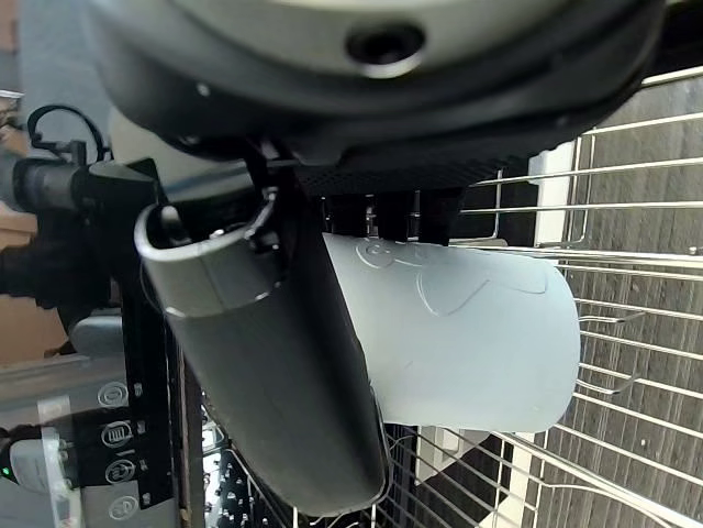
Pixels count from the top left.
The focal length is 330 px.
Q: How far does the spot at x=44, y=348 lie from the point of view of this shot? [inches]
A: 6.8
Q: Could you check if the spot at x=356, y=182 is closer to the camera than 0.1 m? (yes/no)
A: yes
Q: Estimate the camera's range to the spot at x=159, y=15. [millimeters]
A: 41
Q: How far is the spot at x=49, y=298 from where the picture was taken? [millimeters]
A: 174
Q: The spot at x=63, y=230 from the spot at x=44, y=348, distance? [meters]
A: 0.062
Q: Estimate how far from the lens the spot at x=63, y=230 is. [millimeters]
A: 175
